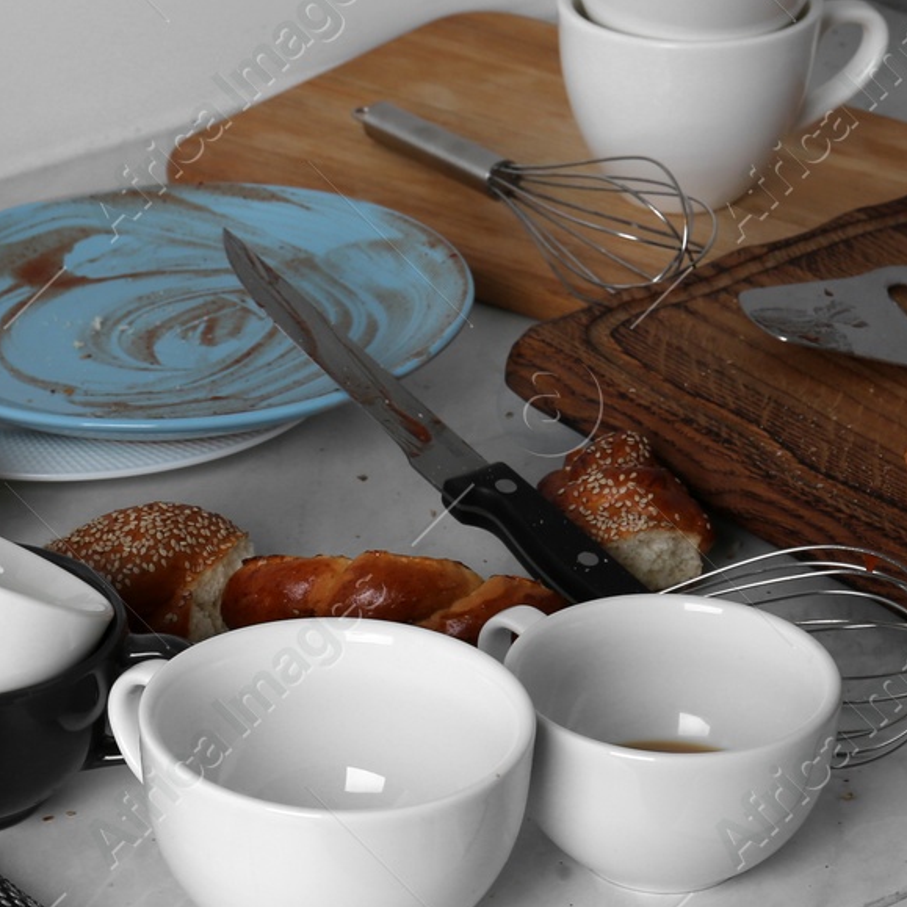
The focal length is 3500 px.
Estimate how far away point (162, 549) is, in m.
1.25
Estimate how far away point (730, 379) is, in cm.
133.5
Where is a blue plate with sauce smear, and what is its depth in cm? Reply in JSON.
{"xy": [155, 309], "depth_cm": 143.6}
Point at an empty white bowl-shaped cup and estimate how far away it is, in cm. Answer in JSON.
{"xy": [328, 780], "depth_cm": 115.8}
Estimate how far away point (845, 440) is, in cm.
130.5
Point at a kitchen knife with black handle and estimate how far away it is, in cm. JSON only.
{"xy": [440, 447], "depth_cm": 129.6}
